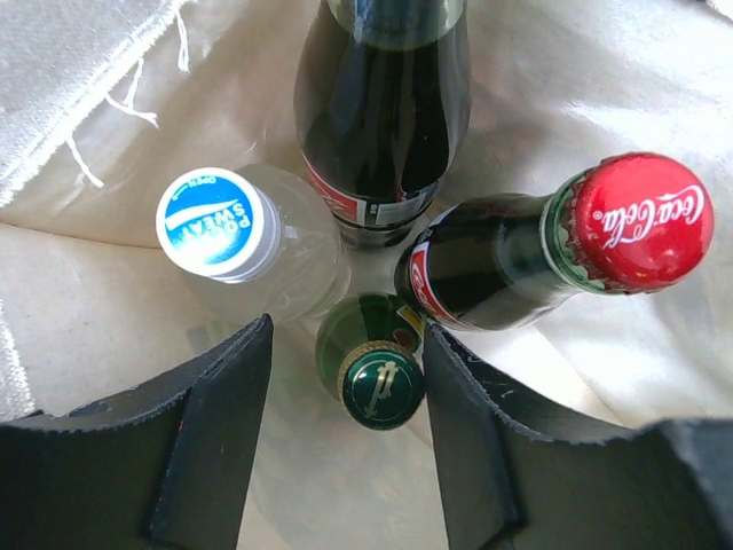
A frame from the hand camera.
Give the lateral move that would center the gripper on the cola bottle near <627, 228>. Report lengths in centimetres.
right by 5.5 cm

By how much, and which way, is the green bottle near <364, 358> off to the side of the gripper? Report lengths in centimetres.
right by 0.6 cm

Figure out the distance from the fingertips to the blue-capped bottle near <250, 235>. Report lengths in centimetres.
4.8 cm

